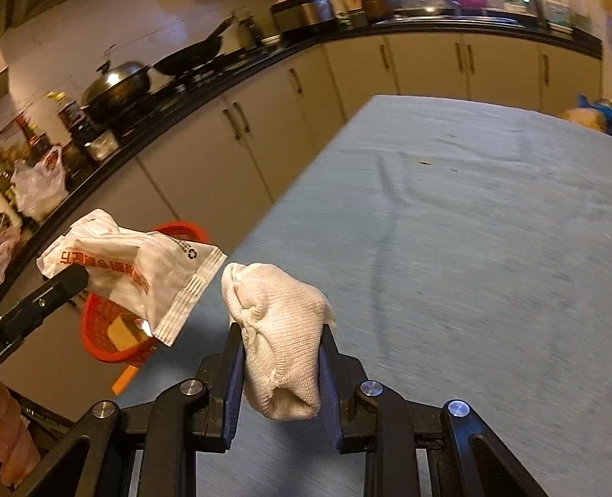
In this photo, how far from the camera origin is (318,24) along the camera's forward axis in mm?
1189

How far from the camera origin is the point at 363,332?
200 millimetres

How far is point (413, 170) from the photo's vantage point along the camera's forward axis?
1.028ft

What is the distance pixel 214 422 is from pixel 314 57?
60.86 inches

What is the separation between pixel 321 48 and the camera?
1.261 m

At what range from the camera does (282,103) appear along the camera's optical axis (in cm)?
114.6

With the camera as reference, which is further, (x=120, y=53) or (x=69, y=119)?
(x=120, y=53)

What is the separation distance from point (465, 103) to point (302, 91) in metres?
0.996

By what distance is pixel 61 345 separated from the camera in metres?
0.580

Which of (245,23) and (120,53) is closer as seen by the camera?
(120,53)

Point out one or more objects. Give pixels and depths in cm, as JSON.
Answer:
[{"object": "balled white cloth", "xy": [282, 332], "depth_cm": 9.8}]

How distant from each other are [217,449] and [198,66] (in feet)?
4.359

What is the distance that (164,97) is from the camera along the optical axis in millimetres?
960

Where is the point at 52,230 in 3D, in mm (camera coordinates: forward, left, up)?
(531, 630, 50)

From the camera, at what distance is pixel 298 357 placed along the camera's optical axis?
9.4cm

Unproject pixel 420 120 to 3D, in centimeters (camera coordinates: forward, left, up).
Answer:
(39.7, -18.0, 19.6)

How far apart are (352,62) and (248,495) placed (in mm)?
1611

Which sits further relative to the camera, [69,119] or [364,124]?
[69,119]
